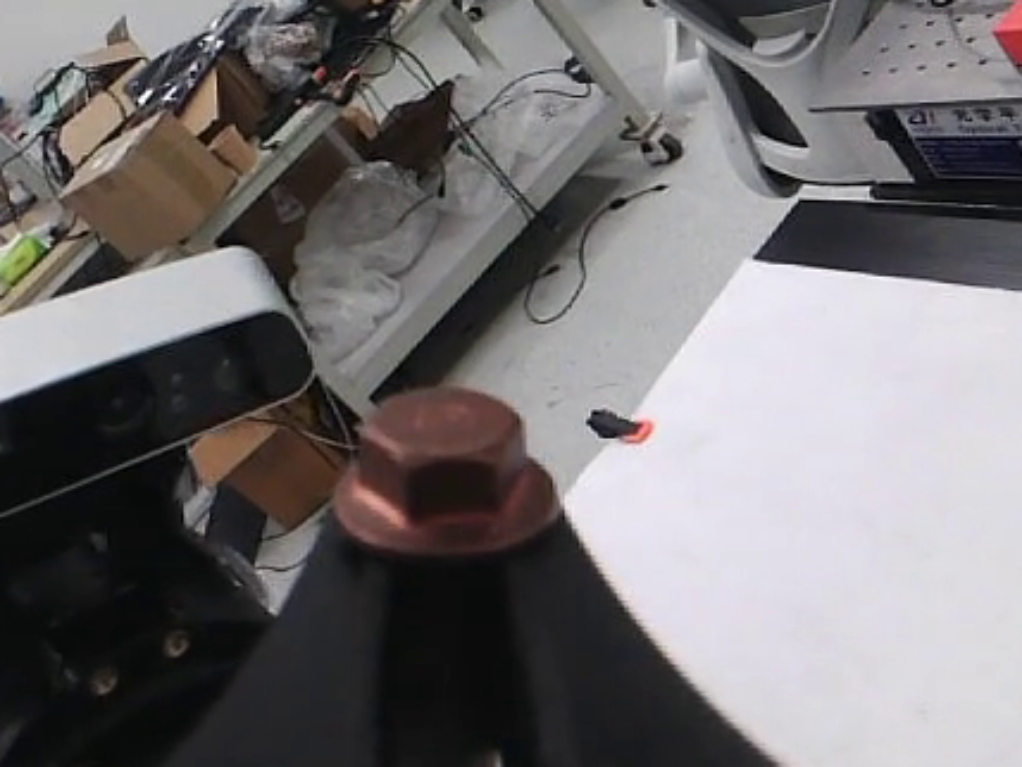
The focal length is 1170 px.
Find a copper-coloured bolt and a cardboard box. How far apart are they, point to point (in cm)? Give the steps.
Copper-coloured bolt: pixel (441, 482), depth ≈ 9.7 cm
Cardboard box: pixel (146, 191), depth ≈ 221.6 cm
Difference in the image plane ≈ 55.1 cm
Depth difference = 221.6 − 9.7 = 211.9 cm
Total distance = √(difference in the image plane² + depth difference²) = √(55.1² + 211.9²) = 218.9 cm
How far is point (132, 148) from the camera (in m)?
2.210
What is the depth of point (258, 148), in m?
2.368
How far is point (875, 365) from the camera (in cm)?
70.7
